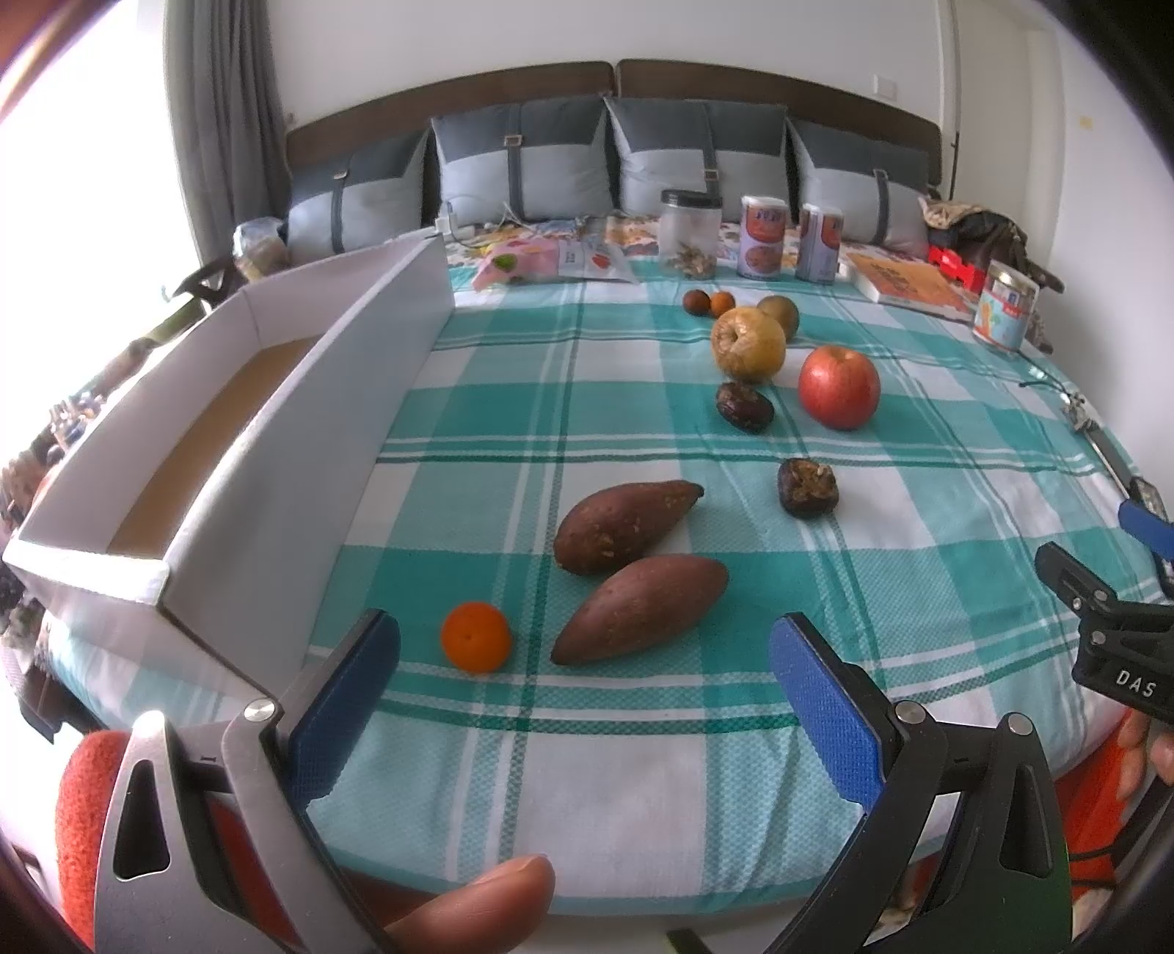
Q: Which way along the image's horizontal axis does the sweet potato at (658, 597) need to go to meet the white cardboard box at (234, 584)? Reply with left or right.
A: left
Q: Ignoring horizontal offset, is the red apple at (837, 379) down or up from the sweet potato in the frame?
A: up
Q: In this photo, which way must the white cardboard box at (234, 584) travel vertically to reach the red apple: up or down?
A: up
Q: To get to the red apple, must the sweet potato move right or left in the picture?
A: right
